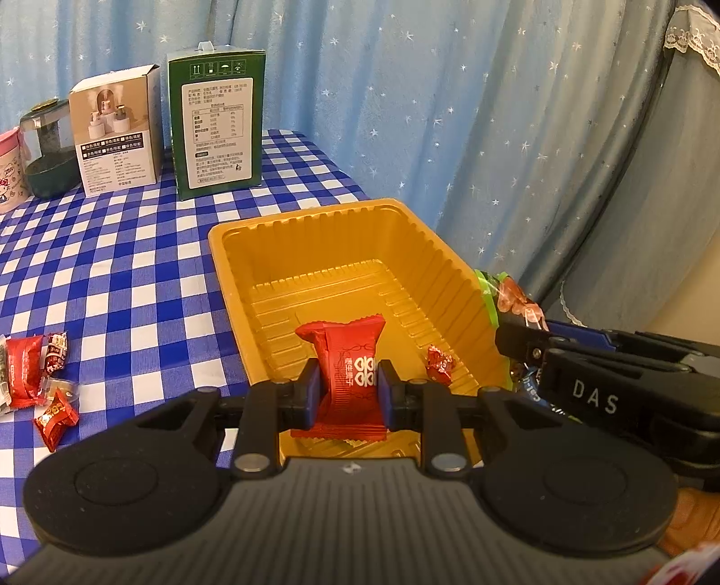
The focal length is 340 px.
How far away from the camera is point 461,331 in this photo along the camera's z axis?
0.999 ft

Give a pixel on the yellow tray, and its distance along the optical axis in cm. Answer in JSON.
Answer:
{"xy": [455, 270], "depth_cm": 30.7}

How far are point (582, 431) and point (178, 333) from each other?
0.307 m

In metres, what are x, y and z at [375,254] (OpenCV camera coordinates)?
(0.029, -0.035, 0.392)

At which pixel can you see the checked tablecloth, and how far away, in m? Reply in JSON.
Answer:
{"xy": [113, 252], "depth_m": 0.333}

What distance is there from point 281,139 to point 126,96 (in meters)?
0.353

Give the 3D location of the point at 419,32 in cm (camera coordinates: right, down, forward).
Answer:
(15.7, -57.7, 59.8)

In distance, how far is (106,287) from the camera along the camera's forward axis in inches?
11.67

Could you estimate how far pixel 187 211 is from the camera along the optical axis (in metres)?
0.412

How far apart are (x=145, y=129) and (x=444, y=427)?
537 mm

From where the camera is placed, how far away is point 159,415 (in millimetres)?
74

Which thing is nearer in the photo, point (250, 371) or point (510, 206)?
point (250, 371)

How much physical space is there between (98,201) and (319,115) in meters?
0.533

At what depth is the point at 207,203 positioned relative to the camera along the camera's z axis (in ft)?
1.415

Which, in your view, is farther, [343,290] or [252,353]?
[343,290]

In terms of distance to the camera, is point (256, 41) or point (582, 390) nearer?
point (582, 390)

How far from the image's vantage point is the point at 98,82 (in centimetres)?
32.4

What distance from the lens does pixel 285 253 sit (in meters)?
0.336

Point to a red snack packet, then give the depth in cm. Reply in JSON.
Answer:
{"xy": [349, 365], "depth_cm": 14.5}

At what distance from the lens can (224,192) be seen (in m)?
0.457
